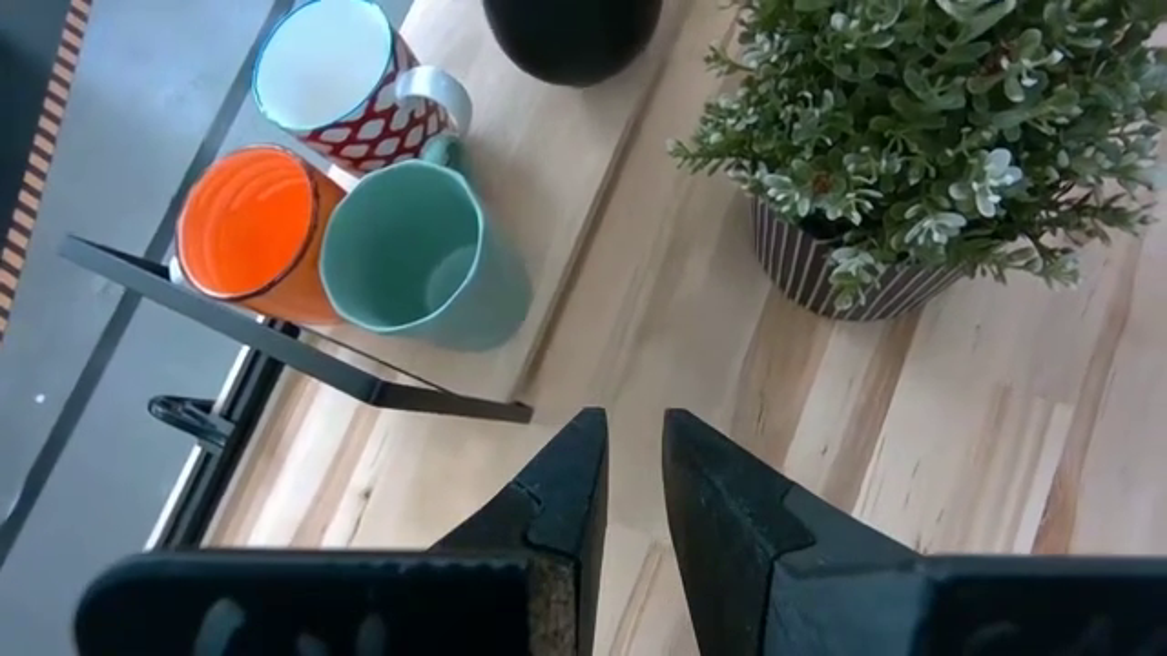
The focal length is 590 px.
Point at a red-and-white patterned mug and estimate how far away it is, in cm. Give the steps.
Pixel: (341, 88)
Opposite edges: (309, 144), (405, 42)
Size in pixels = √((405 - 309)² + (144 - 42)²) = 140 px
Actual size ≈ 7.4 cm
Distance from the camera = focal length × actual size / size in pixels = 590 × 7.4 / 140 = 31.2 cm
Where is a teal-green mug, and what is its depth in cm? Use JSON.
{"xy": [423, 274], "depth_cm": 36.5}
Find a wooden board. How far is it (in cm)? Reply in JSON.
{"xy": [549, 130], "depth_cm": 39.4}
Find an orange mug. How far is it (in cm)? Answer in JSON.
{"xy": [261, 201], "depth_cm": 32.2}
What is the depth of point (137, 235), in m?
1.674
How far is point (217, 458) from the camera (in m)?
0.429
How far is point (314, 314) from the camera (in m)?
0.324
